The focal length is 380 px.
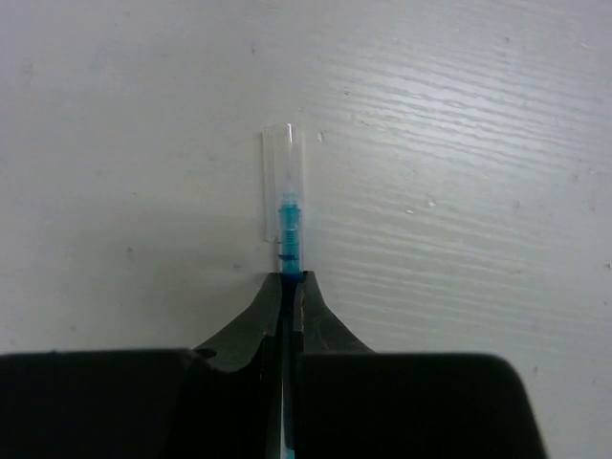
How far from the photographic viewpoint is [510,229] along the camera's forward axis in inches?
5.74

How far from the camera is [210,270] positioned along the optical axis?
15.0 centimetres

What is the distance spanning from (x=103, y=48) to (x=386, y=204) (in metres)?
0.122

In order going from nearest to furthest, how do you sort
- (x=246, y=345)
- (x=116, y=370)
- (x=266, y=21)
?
(x=116, y=370)
(x=246, y=345)
(x=266, y=21)

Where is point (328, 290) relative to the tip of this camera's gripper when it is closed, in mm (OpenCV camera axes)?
(13, 4, 1)

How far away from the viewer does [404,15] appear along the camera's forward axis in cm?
13.7

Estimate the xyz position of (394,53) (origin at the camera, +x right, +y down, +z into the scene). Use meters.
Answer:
(0.032, -0.066, 0.139)

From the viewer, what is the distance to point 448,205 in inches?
5.71

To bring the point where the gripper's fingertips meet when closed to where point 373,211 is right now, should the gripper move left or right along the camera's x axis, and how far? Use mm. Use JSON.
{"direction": "right", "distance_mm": 30}

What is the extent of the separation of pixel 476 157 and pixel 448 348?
7.6cm

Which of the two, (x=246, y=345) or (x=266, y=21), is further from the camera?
(x=266, y=21)

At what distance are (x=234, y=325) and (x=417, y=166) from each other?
92 millimetres

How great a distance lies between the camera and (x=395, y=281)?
149 millimetres

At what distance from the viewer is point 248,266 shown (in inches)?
5.89

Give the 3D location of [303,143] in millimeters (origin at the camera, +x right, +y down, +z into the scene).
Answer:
(-2, -33, 143)

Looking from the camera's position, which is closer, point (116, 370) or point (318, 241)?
point (116, 370)

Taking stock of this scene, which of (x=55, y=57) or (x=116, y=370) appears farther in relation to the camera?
(x=55, y=57)

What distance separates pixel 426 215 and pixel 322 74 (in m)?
0.066

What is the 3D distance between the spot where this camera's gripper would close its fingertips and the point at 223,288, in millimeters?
29

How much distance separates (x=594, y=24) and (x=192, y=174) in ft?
0.519

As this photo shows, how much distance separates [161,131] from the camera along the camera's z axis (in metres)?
0.144

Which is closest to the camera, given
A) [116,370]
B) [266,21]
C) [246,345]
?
[116,370]

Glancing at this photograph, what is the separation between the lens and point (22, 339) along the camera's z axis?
0.510ft

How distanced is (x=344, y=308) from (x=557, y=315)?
8.5cm

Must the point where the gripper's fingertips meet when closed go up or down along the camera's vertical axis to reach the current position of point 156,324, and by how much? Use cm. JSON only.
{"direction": "down", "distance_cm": 1.8}

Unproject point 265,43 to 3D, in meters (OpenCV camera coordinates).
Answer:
(-0.016, -0.070, 0.139)

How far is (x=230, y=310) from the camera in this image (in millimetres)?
152
